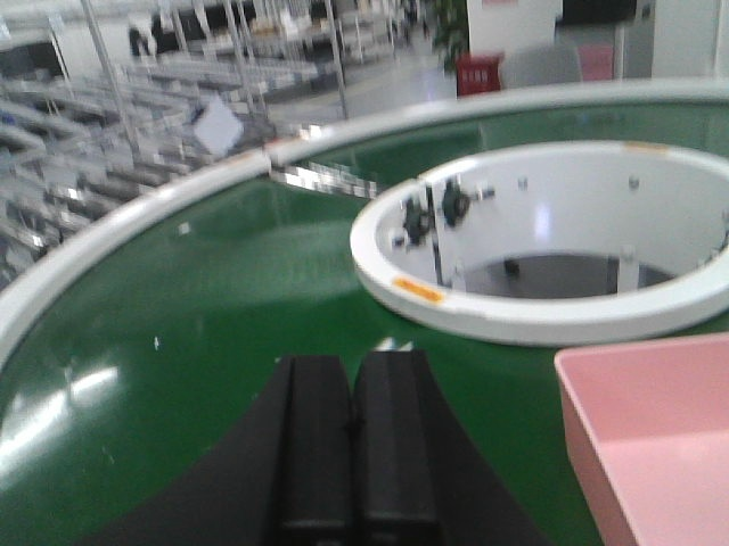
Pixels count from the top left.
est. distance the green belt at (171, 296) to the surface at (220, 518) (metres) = 0.847
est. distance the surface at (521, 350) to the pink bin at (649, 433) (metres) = 0.165
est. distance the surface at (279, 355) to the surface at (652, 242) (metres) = 0.743
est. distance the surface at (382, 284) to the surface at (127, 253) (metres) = 0.565
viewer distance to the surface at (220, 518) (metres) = 0.071
